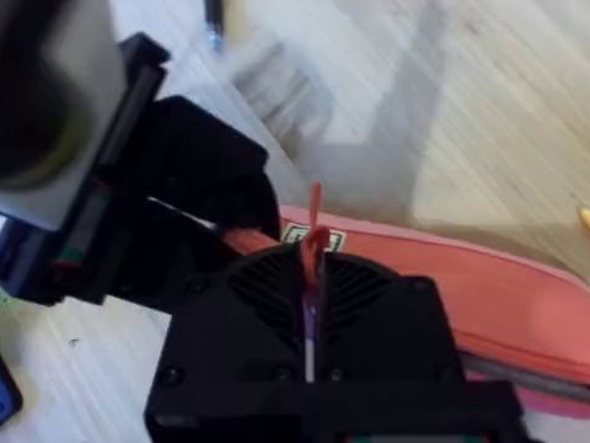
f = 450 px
Prompt: Does point (x=55, y=321) appear deeper in the image than point (x=349, y=42)? Format: JSON
Response: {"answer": true}

Prompt: For the log: distance between point (x=459, y=90) and point (x=349, y=192)? (Unit: m) Format: JSON
Response: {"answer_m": 0.096}

Prompt: Depth reading at point (x=459, y=90)? (Unit: m) Format: JSON
Response: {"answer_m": 0.286}

Prompt: Work out how far point (x=323, y=92) is from the camera's viewpoint. (Unit: m) Format: JSON
Response: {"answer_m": 0.310}

